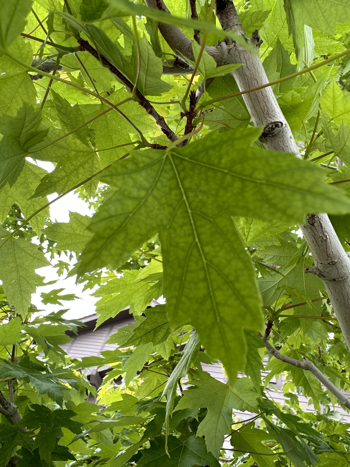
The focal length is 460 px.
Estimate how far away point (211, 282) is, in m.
0.240
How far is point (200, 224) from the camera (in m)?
0.255
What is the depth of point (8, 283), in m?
0.408
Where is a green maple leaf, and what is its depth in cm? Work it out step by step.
Pixel: (218, 407)
Edge pixels: (197, 435), (242, 378)
Apparent span = √((242 - 197)² + (435 - 378)²) = 73 px
True span ≈ 6.7 cm
Distance from the camera = focal length × true span / apparent span = 460 × 6.7 / 73 = 42.2 cm
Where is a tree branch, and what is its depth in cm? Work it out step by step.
Pixel: (130, 87)
Edge pixels: (80, 37), (176, 139)
Apparent span = √((176 - 80)² + (139 - 37)²) = 140 px
True span ≈ 9.9 cm
Distance from the camera = focal length × true span / apparent span = 460 × 9.9 / 140 = 32.5 cm
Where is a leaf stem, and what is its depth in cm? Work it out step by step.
Pixel: (80, 88)
Edge pixels: (5, 52), (146, 142)
Apparent span = √((146 - 5)² + (142 - 52)²) = 167 px
True span ≈ 10.8 cm
Distance from the camera = focal length × true span / apparent span = 460 × 10.8 / 167 = 29.7 cm
